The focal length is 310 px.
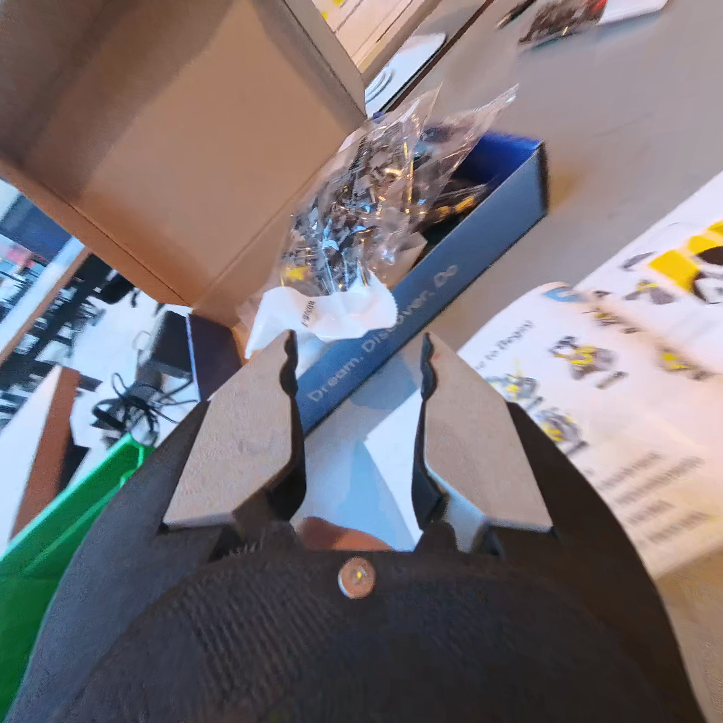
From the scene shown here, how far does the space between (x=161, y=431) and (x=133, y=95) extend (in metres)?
0.376

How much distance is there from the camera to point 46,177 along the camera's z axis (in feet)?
1.062

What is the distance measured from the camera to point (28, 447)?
450 millimetres

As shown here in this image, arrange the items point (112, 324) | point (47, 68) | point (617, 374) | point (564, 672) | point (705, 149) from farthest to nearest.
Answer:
point (112, 324) > point (47, 68) > point (705, 149) > point (617, 374) > point (564, 672)

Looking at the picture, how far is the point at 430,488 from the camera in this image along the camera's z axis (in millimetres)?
70

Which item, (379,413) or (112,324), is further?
(112,324)

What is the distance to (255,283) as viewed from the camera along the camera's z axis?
1.297 feet

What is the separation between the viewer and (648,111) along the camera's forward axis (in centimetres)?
23.1

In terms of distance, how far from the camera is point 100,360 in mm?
2795

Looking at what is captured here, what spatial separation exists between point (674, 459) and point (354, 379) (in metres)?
0.186

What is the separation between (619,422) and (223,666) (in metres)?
0.163

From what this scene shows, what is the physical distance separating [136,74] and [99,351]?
11.476ft

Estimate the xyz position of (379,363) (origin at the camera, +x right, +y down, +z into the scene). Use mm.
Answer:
(15, 2, 257)

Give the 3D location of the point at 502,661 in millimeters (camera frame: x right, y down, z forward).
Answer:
(19, 40, 41)

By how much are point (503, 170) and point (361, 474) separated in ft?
0.832

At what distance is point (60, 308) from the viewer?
1521 mm

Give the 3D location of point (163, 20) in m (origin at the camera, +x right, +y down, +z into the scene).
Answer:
(-0.189, -0.325, 0.294)

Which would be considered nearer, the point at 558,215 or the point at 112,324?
the point at 558,215

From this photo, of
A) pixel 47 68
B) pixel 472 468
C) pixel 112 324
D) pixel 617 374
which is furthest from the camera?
pixel 112 324

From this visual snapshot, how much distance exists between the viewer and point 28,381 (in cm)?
274.6

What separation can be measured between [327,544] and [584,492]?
0.154 meters

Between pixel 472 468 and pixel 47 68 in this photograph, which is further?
pixel 47 68

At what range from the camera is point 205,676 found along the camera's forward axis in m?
0.040
